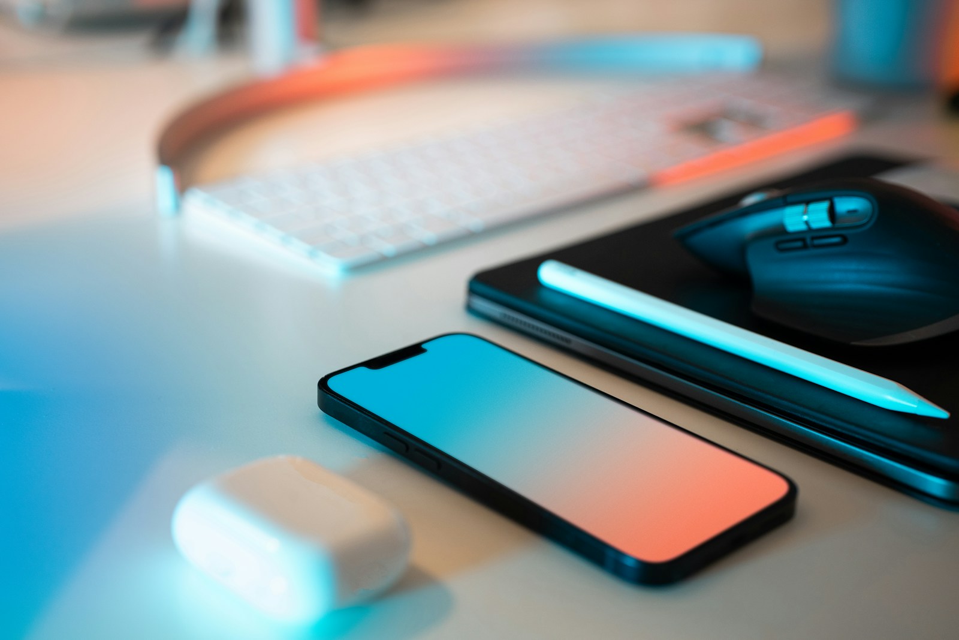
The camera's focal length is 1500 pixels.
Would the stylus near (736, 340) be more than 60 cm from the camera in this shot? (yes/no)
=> No
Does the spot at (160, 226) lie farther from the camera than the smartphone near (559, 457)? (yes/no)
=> Yes
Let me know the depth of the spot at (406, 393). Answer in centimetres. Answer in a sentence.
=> The spot at (406, 393) appears at a camera distance of 45.0 cm.
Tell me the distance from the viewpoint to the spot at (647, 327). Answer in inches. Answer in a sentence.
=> In this image, the depth of the spot at (647, 327) is roughly 19.1 in.
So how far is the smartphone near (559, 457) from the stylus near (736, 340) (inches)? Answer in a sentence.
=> In the real scene, the smartphone near (559, 457) and the stylus near (736, 340) are separated by 3.1 in, point to point.
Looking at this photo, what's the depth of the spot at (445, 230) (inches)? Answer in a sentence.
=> From where the picture was taken, the spot at (445, 230) is about 22.8 in away.
